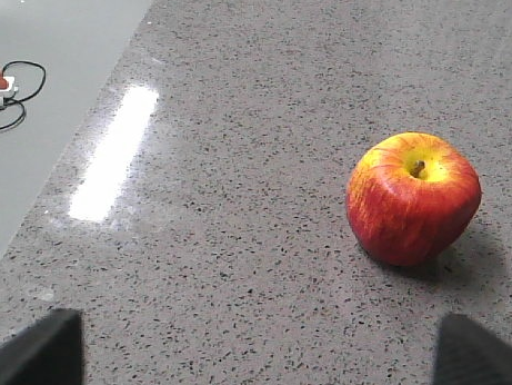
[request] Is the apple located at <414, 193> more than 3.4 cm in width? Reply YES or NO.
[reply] YES
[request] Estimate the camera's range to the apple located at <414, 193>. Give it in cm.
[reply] 28.3
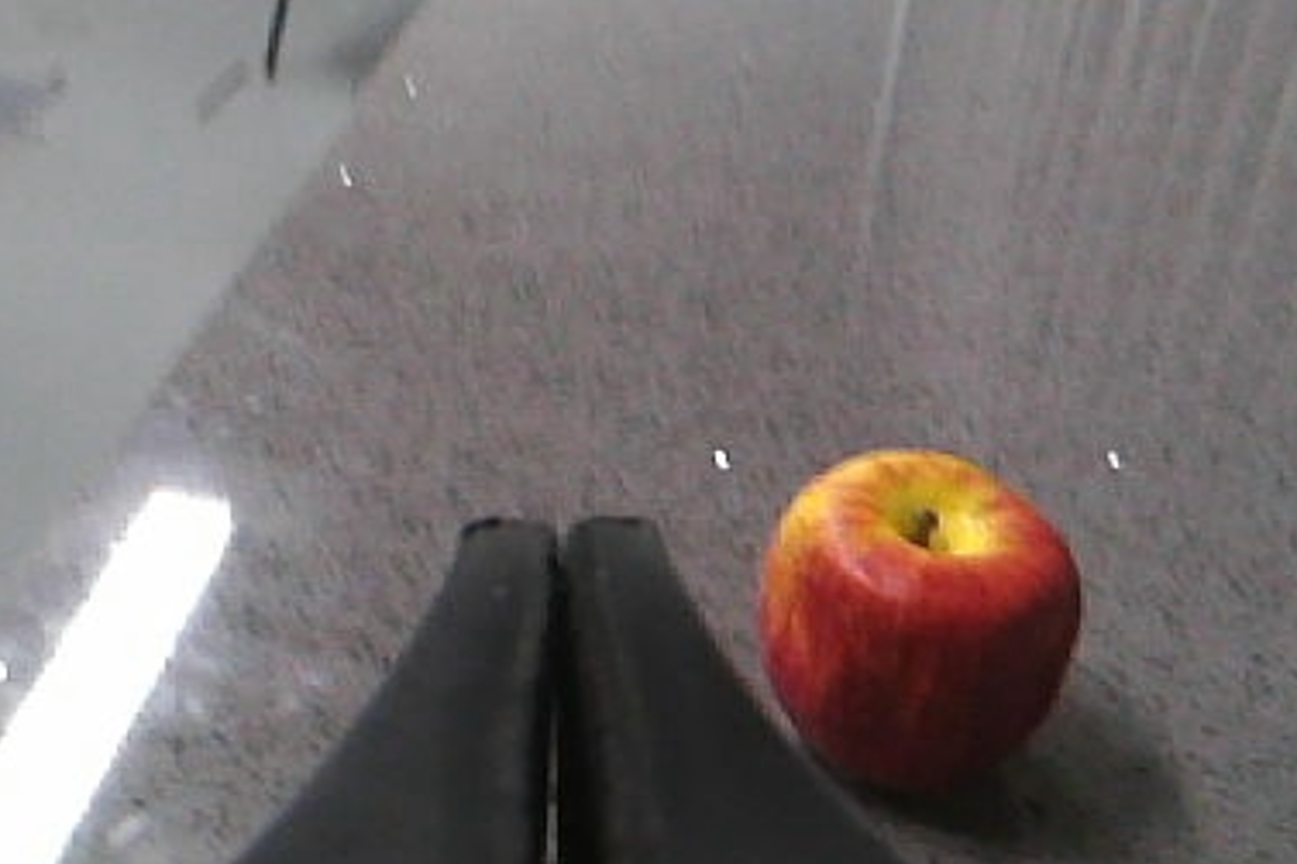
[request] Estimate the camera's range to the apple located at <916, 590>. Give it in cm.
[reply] 36.3
